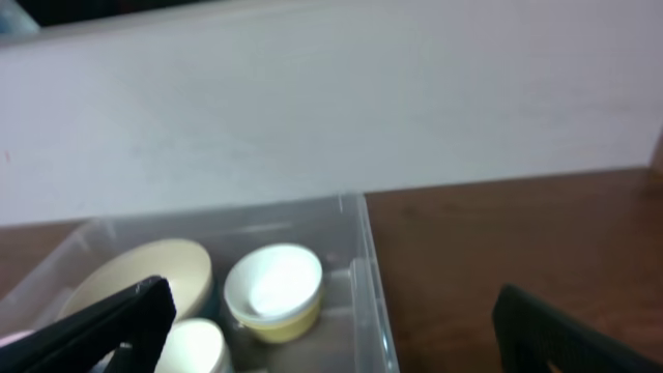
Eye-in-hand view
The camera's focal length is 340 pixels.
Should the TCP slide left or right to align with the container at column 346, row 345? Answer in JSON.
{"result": "right"}
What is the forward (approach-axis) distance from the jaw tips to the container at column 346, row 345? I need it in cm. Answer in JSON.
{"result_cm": 20.6}
